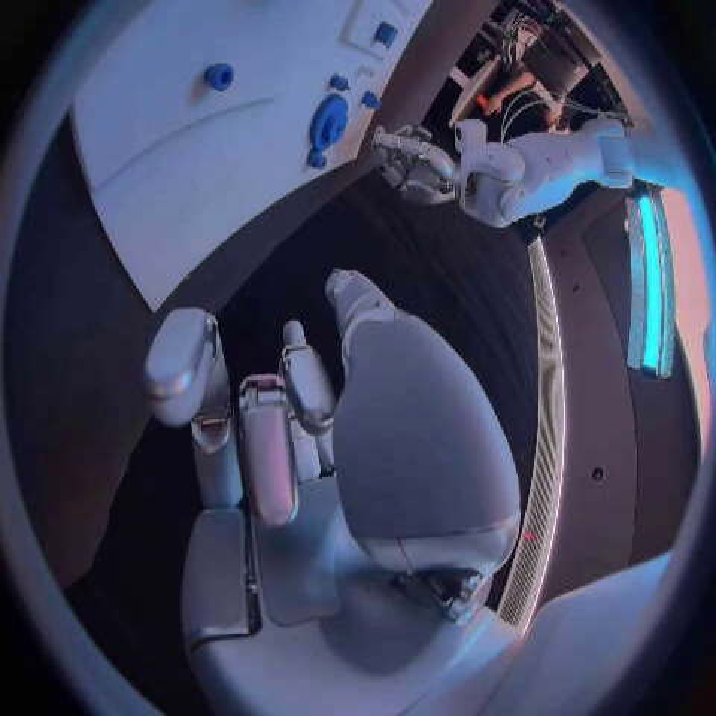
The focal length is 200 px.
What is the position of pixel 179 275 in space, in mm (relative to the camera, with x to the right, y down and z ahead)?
(-160, -61, 139)

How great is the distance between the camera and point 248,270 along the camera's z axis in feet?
0.881

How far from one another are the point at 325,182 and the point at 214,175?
0.250 metres

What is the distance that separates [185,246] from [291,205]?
0.605 ft

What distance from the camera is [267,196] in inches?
7.67

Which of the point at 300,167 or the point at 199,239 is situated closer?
the point at 199,239

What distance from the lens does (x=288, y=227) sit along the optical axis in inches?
12.02

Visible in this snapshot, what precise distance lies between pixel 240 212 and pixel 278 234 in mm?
124

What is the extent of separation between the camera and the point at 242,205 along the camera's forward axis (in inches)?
6.56

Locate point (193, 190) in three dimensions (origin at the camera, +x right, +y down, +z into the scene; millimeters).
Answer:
(-121, -101, 103)

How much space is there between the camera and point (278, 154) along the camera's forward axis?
16.1 cm

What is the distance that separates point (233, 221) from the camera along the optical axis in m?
0.170

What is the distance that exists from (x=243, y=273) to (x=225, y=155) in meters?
0.167

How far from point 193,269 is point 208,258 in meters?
0.030

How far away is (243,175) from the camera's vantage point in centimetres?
14.2

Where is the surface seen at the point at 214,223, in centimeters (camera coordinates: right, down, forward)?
(-13.0, -10.1, 14.6)

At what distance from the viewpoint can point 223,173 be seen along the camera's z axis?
0.392 ft

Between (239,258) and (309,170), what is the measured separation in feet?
0.453

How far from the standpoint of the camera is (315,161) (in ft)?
0.679
